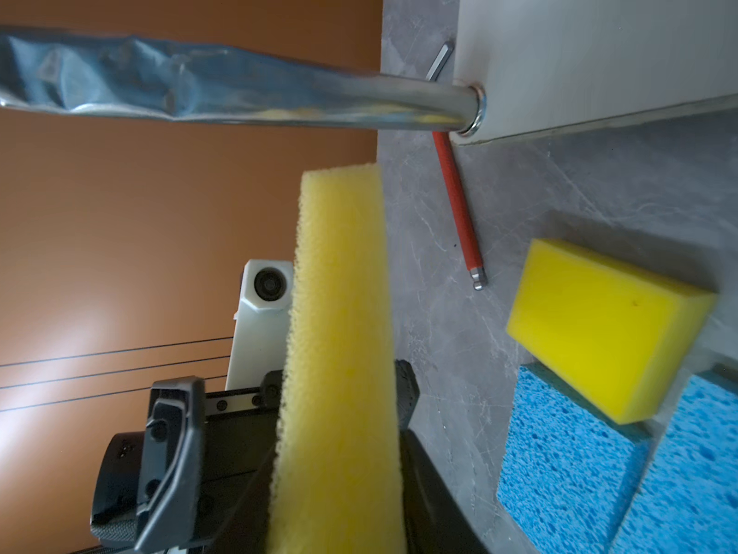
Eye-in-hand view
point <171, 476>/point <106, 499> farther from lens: Point <106, 499>
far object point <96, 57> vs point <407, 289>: Point <407, 289>
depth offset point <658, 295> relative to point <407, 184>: -26.4 cm
